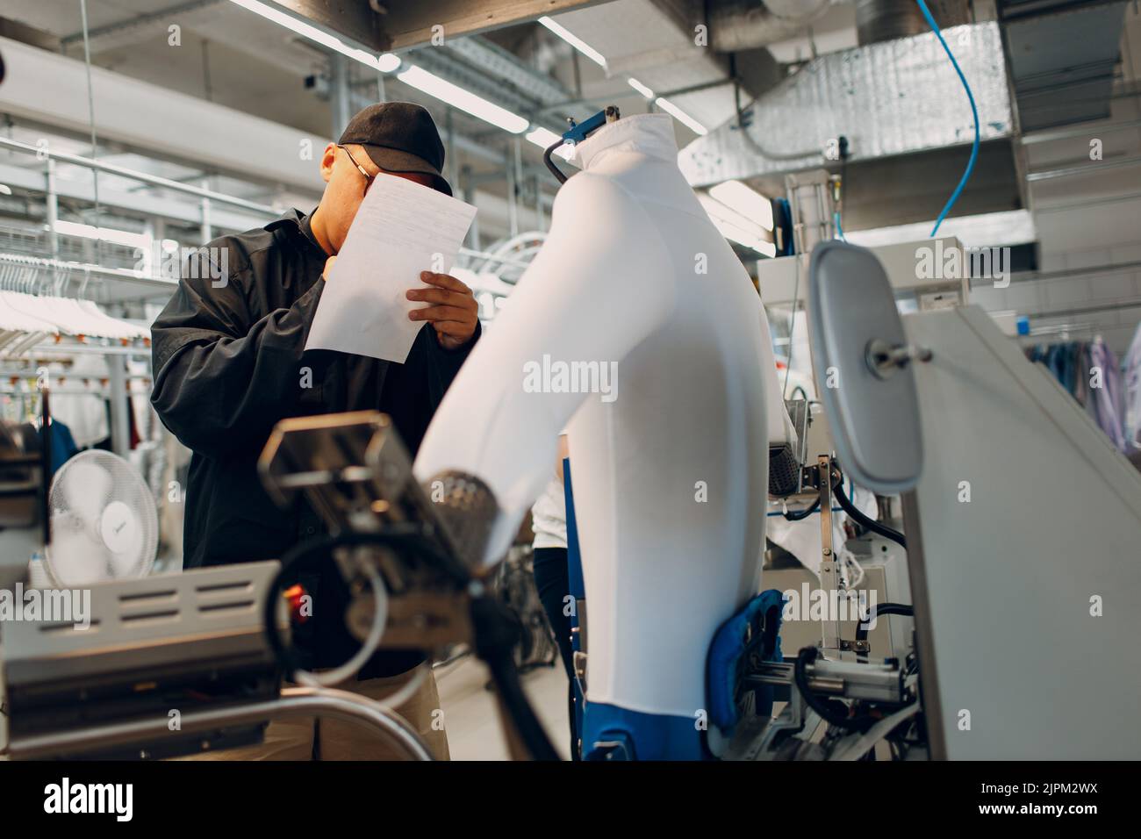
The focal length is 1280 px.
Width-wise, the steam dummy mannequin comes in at 0.50 m.
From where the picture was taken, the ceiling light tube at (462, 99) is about 4.94 m away.
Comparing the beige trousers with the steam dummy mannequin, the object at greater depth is the beige trousers.
